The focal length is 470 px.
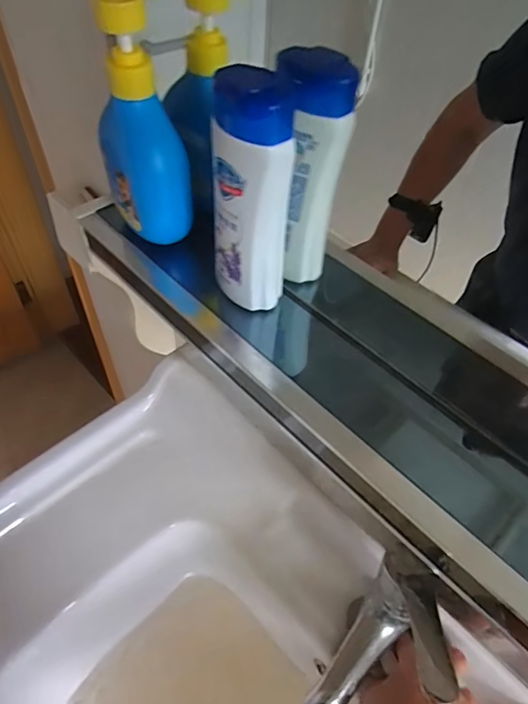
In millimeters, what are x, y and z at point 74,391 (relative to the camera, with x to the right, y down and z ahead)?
(-684, 142, 1704)

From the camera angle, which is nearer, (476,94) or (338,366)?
(476,94)

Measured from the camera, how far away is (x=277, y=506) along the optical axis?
0.566 m

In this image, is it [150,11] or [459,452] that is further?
[459,452]

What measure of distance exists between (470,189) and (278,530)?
666 mm

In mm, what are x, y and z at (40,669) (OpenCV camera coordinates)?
(-236, 336, 498)

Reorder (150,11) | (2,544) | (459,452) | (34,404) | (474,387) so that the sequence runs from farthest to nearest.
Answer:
(34,404) → (459,452) → (474,387) → (2,544) → (150,11)

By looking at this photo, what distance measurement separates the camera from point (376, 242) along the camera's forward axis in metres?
0.869

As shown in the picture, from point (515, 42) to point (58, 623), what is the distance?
0.921m

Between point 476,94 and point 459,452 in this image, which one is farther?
point 459,452

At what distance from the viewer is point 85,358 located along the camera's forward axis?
5.513 ft

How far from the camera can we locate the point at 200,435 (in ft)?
2.114

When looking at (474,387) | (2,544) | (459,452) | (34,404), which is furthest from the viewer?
(34,404)

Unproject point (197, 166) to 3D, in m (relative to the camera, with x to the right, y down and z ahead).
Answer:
(-0.055, -0.154, 0.391)

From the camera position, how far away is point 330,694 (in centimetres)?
38.3

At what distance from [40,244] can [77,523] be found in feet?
3.755

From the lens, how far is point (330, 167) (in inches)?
12.35

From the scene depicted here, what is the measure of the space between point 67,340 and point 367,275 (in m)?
1.491

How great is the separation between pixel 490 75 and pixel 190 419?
0.659m

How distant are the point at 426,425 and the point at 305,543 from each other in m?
1.085

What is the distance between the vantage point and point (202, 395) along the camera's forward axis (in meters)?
0.652

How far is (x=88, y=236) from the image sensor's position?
429 millimetres

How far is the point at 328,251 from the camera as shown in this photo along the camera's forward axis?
1.311 ft
